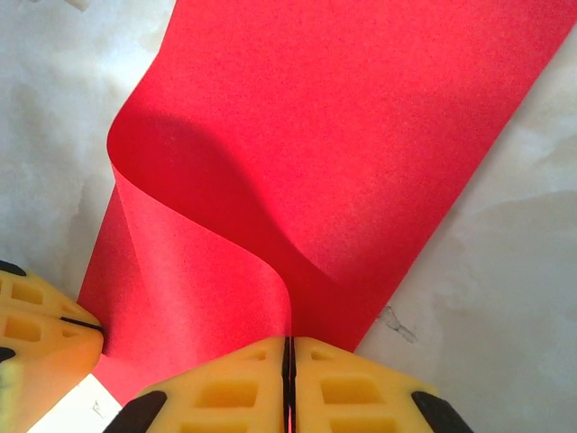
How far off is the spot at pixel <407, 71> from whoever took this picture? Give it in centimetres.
Somewhere near 7.9 cm.
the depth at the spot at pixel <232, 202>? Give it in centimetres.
Depth: 10.2 cm.
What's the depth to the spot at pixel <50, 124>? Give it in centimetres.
Roughly 13.3 cm from the viewpoint.
